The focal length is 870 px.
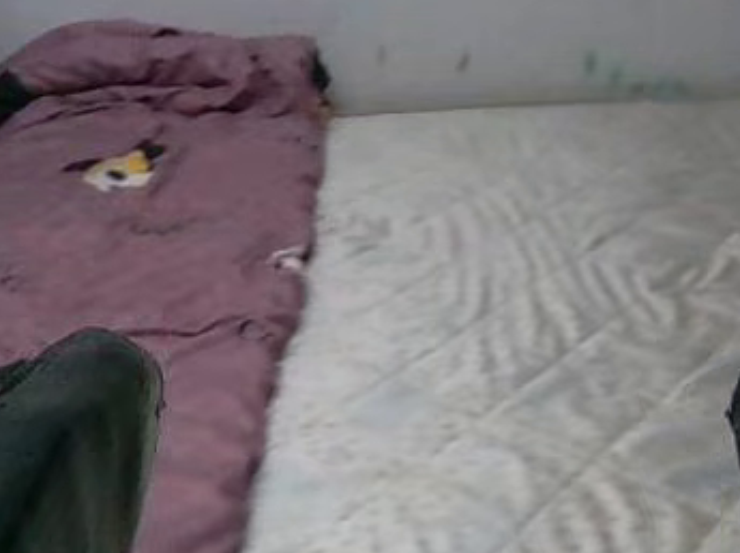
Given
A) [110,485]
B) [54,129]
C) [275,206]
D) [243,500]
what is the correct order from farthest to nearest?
[54,129] > [275,206] > [243,500] > [110,485]

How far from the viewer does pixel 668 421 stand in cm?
66.0

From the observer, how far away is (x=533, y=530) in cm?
57.0

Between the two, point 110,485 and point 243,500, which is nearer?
point 110,485

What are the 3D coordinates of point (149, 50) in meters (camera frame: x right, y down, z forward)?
(-0.296, -0.301, 1.206)

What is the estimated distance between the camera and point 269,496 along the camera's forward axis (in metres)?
0.615

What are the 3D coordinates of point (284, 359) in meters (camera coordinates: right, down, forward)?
(-0.075, 0.073, 0.763)

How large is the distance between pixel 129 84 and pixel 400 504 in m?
0.820

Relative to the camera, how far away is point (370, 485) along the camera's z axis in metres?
0.619

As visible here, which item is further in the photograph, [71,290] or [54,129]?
[54,129]

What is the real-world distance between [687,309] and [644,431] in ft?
0.616

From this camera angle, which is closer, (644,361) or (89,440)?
(89,440)

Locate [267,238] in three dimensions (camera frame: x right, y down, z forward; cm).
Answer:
(-10.5, -3.6, 90.4)

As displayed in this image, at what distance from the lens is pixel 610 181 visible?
1054mm

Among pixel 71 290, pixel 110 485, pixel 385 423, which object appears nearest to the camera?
pixel 110 485

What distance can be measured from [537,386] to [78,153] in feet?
2.257

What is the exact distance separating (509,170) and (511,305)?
319mm

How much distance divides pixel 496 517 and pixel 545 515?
0.108ft

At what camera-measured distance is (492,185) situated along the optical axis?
105.8cm

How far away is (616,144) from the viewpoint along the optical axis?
3.798ft

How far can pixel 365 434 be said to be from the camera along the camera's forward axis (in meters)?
0.668

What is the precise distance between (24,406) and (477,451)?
0.590m

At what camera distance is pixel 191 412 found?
65.8 centimetres
